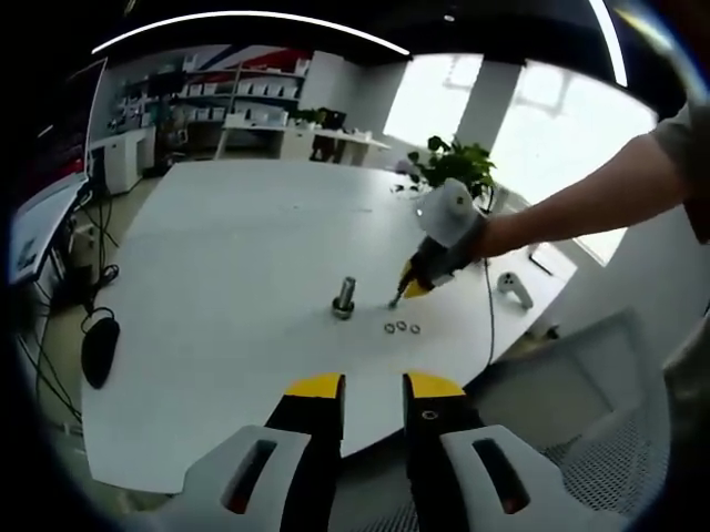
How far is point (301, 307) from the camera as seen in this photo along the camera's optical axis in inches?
14.04

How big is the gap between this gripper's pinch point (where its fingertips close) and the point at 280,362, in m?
0.198

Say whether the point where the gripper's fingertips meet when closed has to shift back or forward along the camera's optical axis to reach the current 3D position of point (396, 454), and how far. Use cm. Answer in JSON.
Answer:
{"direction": "forward", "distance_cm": 8.8}

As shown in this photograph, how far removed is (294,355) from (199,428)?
0.543ft

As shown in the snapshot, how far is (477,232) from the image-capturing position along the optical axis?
0.948 ft

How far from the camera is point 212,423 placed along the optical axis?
6.84 inches

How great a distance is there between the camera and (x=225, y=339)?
266 millimetres

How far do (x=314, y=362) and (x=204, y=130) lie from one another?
536.2 cm

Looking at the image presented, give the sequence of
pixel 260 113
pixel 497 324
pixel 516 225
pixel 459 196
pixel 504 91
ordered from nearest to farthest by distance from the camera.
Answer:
pixel 459 196 → pixel 516 225 → pixel 497 324 → pixel 504 91 → pixel 260 113

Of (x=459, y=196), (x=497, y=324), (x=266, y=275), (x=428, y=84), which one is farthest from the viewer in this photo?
(x=428, y=84)

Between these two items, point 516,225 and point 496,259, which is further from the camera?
point 496,259

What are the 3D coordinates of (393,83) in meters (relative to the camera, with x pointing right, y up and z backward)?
(0.427, 3.574, -3.431)

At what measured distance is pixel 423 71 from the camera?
2.895 metres

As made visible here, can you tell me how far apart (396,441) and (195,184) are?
88.2 centimetres

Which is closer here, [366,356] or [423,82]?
[366,356]

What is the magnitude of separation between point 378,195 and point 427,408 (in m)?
0.921

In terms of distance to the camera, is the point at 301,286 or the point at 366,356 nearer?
the point at 366,356

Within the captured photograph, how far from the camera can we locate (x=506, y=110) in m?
2.077

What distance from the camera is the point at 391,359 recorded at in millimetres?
327

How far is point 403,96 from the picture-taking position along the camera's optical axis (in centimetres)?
336.3

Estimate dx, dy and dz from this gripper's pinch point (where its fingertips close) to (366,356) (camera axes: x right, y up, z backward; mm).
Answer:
(-3, -72, -196)

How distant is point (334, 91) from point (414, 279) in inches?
216.55

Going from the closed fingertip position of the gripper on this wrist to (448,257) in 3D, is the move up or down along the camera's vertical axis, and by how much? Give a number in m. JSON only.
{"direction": "up", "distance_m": 0.068}

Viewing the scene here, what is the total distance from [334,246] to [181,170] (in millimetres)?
809

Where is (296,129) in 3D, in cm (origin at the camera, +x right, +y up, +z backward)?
(-95.4, 182.4, -252.4)

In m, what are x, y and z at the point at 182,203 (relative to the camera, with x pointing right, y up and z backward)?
(-0.534, 0.191, -0.488)

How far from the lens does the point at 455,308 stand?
18.55 inches
